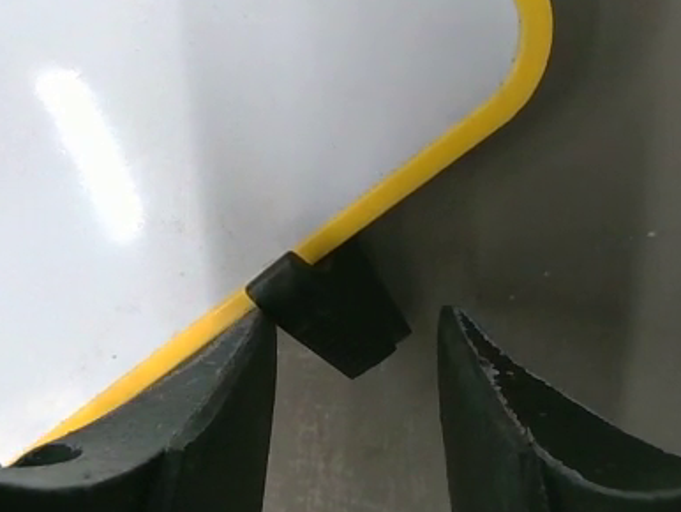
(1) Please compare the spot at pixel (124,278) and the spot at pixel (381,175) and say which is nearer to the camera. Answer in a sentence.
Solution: Depth-wise, of the spot at pixel (124,278) and the spot at pixel (381,175), the nearer is the spot at pixel (381,175).
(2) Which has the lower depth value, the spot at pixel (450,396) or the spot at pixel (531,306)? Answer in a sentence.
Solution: Weighing the spot at pixel (450,396) against the spot at pixel (531,306) for camera distance, the nearer is the spot at pixel (450,396).
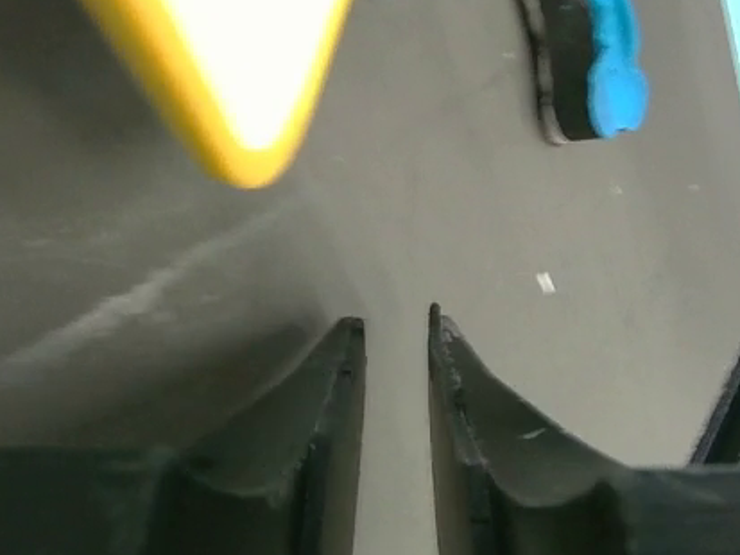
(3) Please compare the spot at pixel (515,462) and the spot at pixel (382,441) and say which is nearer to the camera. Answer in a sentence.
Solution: Depth-wise, of the spot at pixel (515,462) and the spot at pixel (382,441), the nearer is the spot at pixel (515,462).
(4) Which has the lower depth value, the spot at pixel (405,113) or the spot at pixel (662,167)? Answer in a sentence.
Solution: Weighing the spot at pixel (405,113) against the spot at pixel (662,167) for camera distance, the nearer is the spot at pixel (405,113).
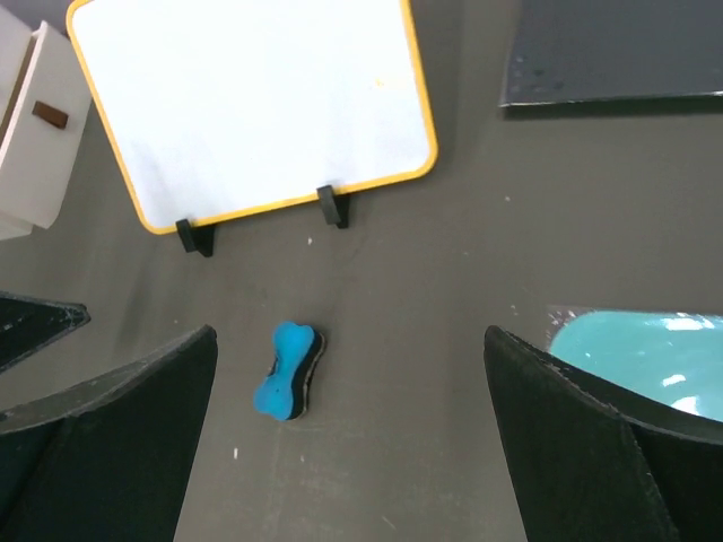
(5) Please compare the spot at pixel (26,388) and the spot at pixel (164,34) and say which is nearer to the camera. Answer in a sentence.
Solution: Depth-wise, of the spot at pixel (26,388) and the spot at pixel (164,34), the nearer is the spot at pixel (164,34).
